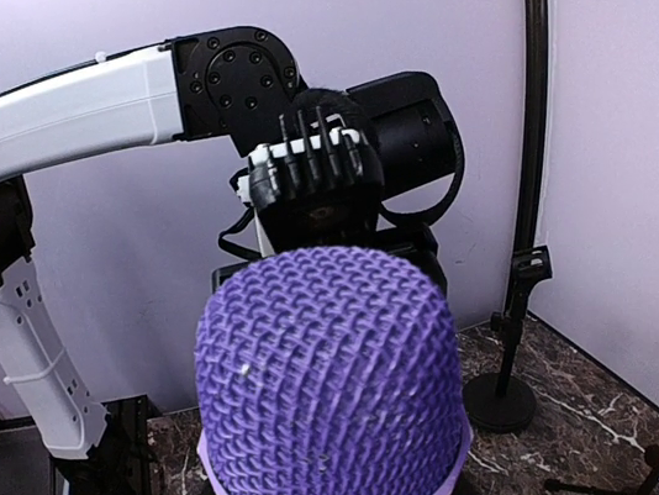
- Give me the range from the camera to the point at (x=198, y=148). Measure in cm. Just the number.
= 51.8
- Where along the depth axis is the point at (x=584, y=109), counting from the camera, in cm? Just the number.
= 57.6
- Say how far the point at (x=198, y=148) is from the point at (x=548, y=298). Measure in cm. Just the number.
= 66.8
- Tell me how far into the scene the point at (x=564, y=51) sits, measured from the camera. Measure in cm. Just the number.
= 58.0
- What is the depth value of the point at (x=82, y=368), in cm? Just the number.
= 55.9
